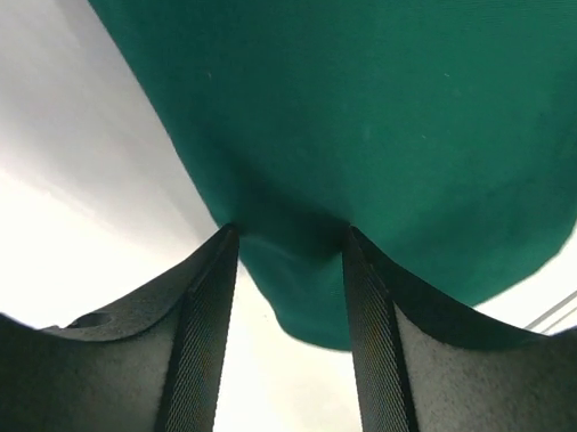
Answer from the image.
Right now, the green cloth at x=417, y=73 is 7.2cm from the gripper tips.
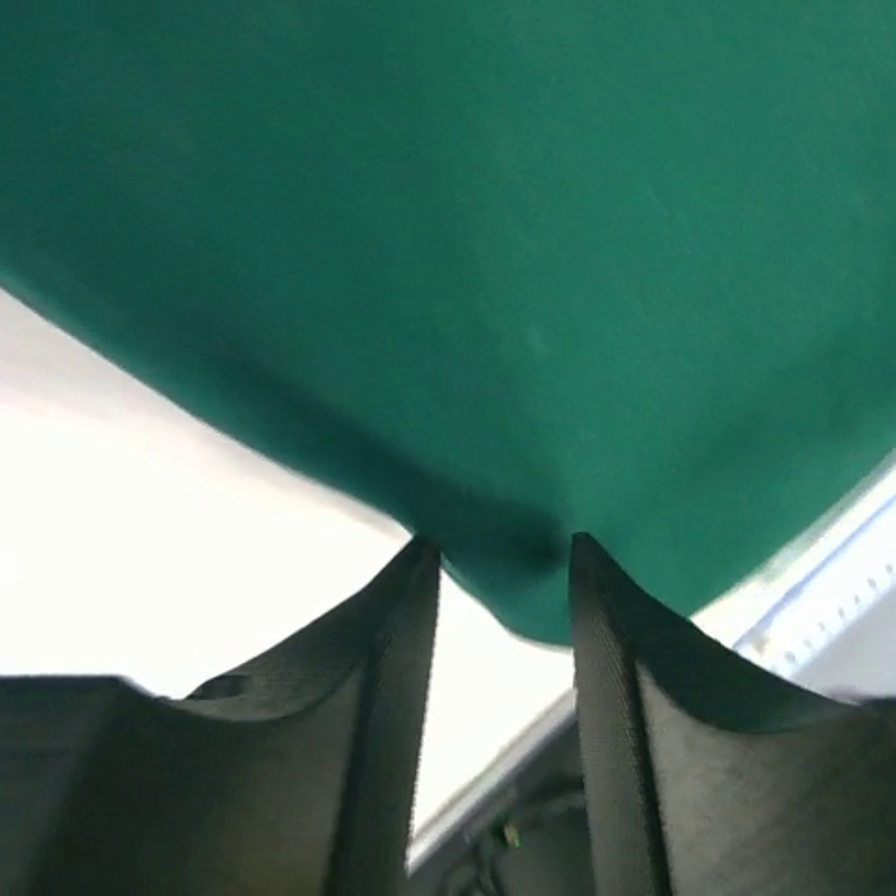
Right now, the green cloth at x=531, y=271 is 5.6cm from the gripper tips.
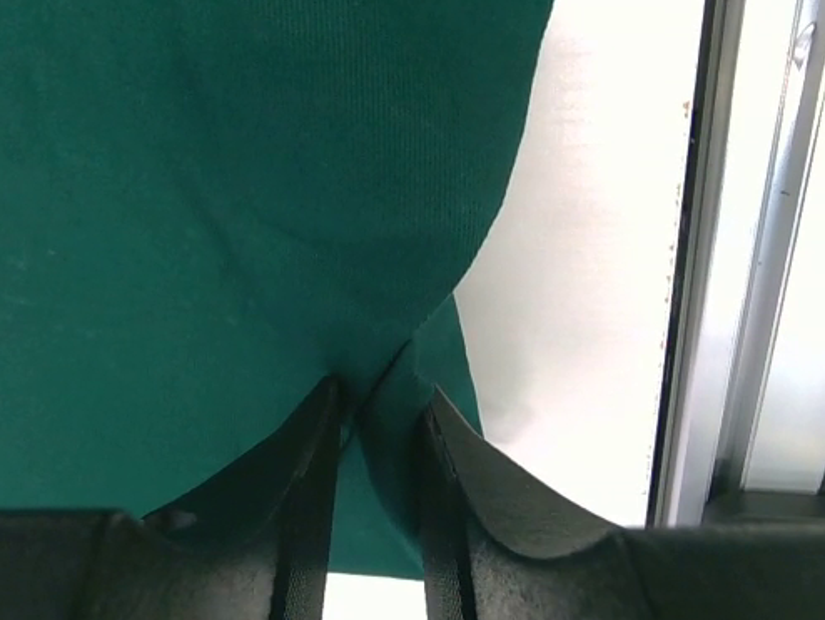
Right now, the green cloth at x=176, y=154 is 6.9cm from the gripper tips.
